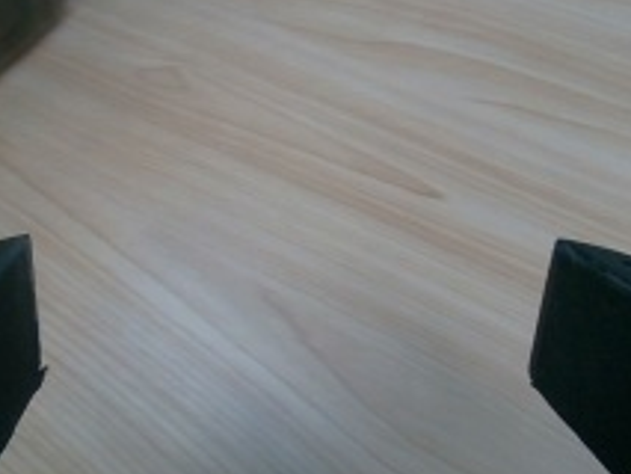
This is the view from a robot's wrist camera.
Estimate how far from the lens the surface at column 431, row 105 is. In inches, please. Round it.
9 in
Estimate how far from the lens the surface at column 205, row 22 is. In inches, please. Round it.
10 in
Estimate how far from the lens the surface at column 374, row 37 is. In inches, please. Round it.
10 in
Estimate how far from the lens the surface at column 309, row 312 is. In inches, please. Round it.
7 in
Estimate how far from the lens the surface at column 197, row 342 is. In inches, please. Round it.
6 in
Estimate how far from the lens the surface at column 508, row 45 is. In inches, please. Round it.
10 in
